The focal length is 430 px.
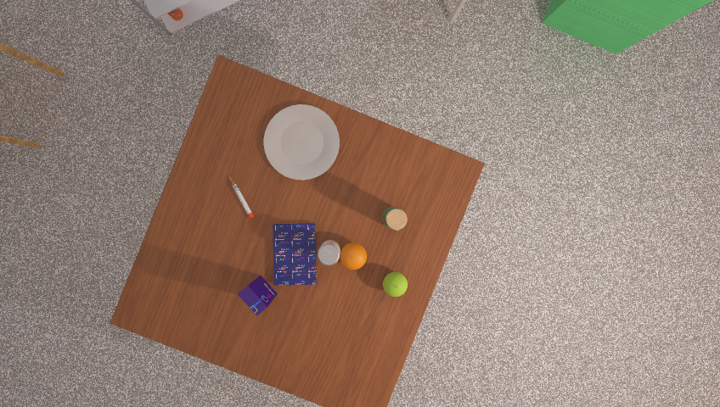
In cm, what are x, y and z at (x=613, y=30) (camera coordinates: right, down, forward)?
(120.2, -82.0, 205.9)

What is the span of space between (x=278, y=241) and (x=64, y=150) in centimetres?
151.9

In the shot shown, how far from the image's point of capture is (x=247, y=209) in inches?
54.26

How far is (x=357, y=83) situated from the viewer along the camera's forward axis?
221.6cm

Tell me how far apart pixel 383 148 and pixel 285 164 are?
0.317 meters

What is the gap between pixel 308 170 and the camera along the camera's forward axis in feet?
4.543

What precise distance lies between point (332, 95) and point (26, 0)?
5.256ft

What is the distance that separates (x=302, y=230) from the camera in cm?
137.9

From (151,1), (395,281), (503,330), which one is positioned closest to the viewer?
(395,281)

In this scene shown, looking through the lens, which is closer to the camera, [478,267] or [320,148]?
[320,148]

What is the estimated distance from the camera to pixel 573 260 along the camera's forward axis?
224.5cm

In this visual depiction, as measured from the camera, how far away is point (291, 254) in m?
1.379

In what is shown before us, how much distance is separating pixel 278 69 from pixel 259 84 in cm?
87.5

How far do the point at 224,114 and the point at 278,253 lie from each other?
1.573 feet

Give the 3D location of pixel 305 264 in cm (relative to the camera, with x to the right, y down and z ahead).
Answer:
(-17.4, 19.3, 138.0)

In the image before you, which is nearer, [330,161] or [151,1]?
[330,161]

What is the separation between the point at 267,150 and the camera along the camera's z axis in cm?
137.9

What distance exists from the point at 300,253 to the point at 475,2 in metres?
1.658

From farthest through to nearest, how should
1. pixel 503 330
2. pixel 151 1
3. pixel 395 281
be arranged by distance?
pixel 503 330
pixel 151 1
pixel 395 281

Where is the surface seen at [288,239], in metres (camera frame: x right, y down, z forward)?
(-0.228, 0.115, 1.378)

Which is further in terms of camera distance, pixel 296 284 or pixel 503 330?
pixel 503 330

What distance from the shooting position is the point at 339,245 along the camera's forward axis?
139.3 cm

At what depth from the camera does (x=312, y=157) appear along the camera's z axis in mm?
1392
